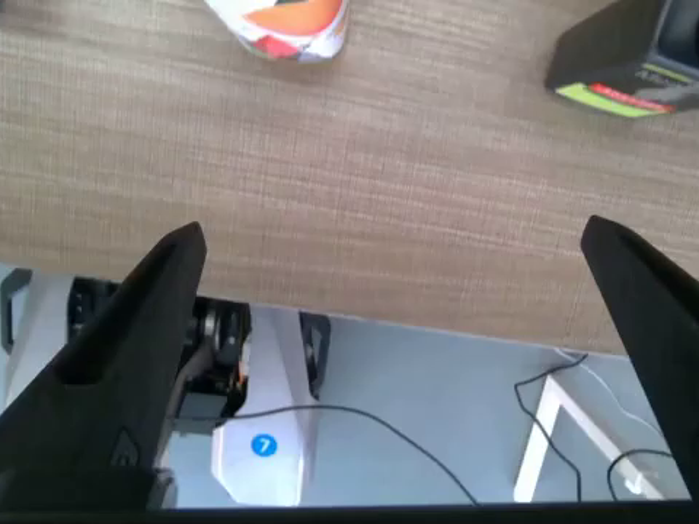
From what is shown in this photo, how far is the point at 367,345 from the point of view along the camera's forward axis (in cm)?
114.2

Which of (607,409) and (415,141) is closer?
(415,141)

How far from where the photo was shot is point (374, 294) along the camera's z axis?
30.9 cm

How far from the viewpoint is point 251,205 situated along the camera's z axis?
296 millimetres

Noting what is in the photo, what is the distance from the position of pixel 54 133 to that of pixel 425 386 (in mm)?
1033

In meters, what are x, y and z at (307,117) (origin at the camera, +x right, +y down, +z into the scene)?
(-0.025, -0.087, 0.285)

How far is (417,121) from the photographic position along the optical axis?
0.287 metres

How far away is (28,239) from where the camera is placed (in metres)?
0.298

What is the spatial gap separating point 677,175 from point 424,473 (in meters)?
1.106

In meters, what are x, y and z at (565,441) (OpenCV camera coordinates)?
(0.548, 0.455, 1.190)

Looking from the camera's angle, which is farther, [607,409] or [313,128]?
[607,409]

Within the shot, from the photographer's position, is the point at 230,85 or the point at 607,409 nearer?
the point at 230,85

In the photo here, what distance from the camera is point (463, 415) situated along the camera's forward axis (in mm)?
1189

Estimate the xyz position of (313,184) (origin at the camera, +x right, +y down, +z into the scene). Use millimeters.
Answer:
(-22, -48, 294)

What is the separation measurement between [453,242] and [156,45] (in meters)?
0.214

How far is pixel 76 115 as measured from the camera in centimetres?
28.4

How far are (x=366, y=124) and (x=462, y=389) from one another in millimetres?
1010

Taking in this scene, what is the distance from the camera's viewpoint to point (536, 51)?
27.9 cm

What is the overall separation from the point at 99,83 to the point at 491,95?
23.3 centimetres

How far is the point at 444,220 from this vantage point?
11.79 inches

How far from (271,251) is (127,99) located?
124 millimetres
